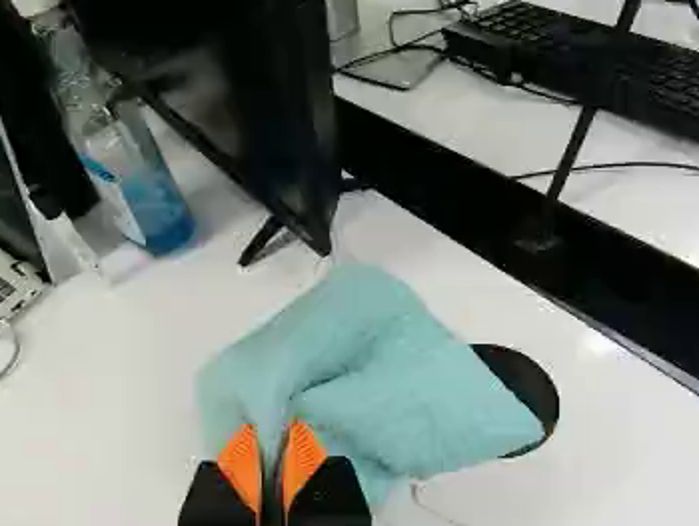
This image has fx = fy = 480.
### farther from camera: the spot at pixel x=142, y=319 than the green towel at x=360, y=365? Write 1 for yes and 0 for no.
1

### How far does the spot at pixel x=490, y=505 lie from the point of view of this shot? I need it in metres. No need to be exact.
I'd estimate 0.29 meters.

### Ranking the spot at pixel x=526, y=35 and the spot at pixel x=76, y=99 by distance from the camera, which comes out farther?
The spot at pixel x=526, y=35 is farther.

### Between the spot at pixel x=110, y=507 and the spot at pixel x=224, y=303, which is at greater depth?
The spot at pixel x=224, y=303 lies farther out.

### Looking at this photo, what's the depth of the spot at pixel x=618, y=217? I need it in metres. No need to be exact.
Estimated at 0.45 meters.

